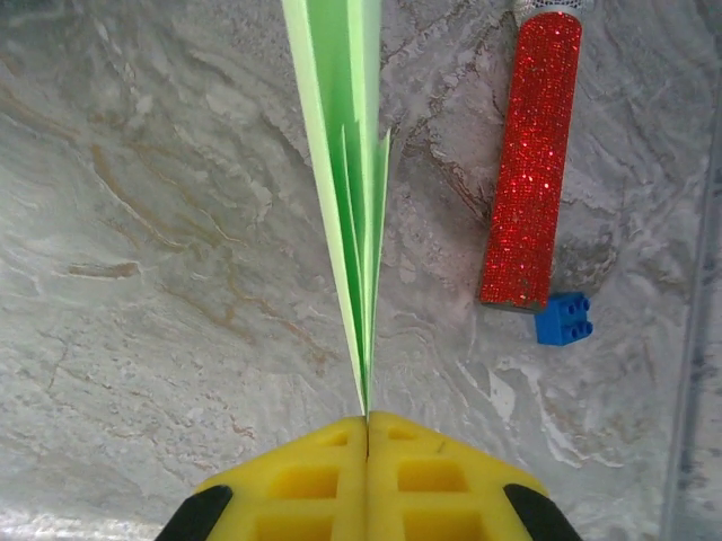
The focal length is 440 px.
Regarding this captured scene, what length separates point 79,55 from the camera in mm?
174

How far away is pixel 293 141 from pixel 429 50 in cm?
11.3

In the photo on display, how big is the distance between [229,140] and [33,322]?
108 mm

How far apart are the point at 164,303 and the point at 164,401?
0.041 meters

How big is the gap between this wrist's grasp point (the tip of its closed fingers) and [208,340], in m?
0.123

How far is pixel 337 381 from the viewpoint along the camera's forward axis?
8.92 inches

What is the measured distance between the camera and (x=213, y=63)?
0.201m

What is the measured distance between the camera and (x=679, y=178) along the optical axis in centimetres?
42.4

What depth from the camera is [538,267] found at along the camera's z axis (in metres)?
0.252

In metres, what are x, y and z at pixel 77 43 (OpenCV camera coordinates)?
(-0.113, -0.091, 0.173)

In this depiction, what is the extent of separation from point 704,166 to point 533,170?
1.055 feet

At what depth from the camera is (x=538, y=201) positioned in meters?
0.257

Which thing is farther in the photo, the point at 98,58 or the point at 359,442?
the point at 98,58

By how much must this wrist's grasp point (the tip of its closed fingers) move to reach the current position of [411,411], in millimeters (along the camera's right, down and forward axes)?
(26, 44, 156)

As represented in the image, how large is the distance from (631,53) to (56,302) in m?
0.466

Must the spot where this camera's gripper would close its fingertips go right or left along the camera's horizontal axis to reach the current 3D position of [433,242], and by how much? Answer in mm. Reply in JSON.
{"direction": "right", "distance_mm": 41}

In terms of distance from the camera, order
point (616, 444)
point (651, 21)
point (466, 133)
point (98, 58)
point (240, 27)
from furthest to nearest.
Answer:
point (651, 21)
point (616, 444)
point (466, 133)
point (240, 27)
point (98, 58)

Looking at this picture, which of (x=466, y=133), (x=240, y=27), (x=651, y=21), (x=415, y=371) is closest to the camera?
(x=240, y=27)

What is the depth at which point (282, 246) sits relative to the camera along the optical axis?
0.214m

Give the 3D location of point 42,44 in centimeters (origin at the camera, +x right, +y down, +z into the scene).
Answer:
(-12.3, -8.7, 16.7)

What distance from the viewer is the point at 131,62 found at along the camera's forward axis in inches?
7.21

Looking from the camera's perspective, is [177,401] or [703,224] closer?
[177,401]

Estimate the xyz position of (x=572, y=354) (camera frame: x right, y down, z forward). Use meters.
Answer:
(0.156, 0.062, 0.326)

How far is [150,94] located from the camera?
0.186m

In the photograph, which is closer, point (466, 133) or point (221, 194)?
point (221, 194)

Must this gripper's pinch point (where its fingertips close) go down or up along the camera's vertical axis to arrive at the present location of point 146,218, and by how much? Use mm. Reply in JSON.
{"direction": "up", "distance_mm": 58}

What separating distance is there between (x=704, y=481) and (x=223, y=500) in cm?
54.7
